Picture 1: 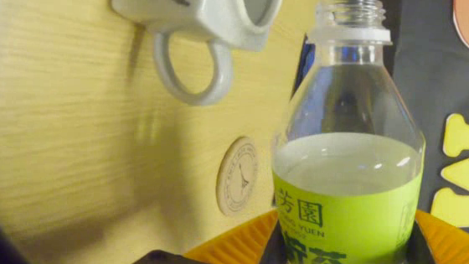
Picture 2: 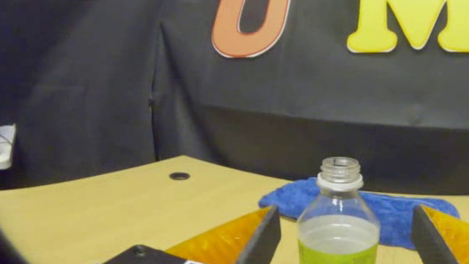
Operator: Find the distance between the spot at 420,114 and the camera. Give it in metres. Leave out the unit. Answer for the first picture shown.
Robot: 0.513
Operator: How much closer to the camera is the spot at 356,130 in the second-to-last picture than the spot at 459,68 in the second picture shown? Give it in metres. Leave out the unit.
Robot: 0.269
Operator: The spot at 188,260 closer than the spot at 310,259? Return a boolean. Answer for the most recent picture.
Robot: True
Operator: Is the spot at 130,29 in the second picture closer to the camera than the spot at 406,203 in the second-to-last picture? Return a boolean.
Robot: False
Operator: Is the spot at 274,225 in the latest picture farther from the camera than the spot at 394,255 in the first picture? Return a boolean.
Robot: True
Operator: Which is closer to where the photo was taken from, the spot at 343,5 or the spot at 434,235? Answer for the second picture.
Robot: spot at 434,235
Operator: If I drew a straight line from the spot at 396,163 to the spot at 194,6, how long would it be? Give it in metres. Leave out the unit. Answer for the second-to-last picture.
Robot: 0.092
